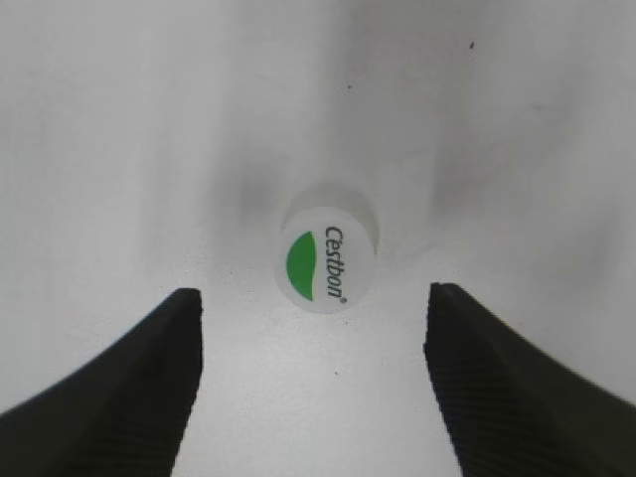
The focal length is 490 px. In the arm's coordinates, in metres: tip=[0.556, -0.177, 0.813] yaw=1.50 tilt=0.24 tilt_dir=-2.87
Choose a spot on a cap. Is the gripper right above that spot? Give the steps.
Cap: at (326, 258)
Where the gripper would land: (320, 292)
Error right in the image ≈ 0.001 m
Error up in the image ≈ 0.010 m
Image right, in the arm's axes = (cos(yaw), sin(yaw)) = (cos(1.50), sin(1.50)) = (0.071, 0.997)
Image up, in the arm's axes = (-sin(yaw), cos(yaw)) = (-0.997, 0.071)
Move = error right * image right + error up * image up = 0.001 * (0.071, 0.997) + 0.010 * (-0.997, 0.071) = (-0.010, 0.002) m
New position = tip + move = (0.556, -0.177) + (-0.010, 0.002) = (0.546, -0.175) m
Length of the move = sqrt((-0.010)^2 + 0.002^2) = 0.010 m
Lined up (within 0.02 m)? 0.010 < 0.02, so yes
